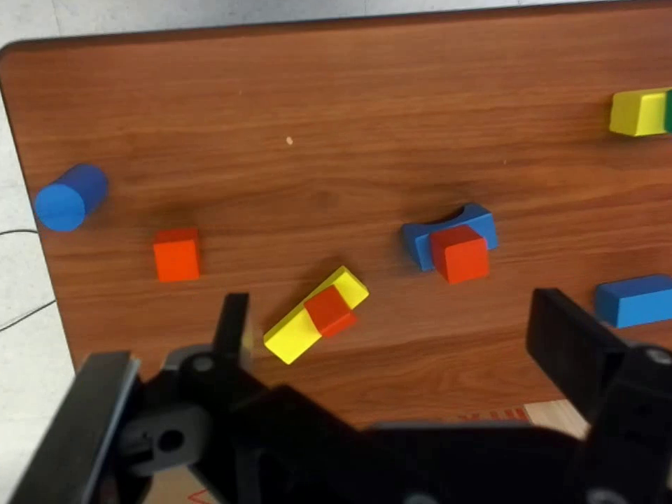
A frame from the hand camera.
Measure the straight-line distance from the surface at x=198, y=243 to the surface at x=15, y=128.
approximately 146 millimetres
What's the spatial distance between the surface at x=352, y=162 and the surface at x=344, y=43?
approximately 84 millimetres
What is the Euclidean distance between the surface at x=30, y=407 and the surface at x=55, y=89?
approximately 1220 millimetres
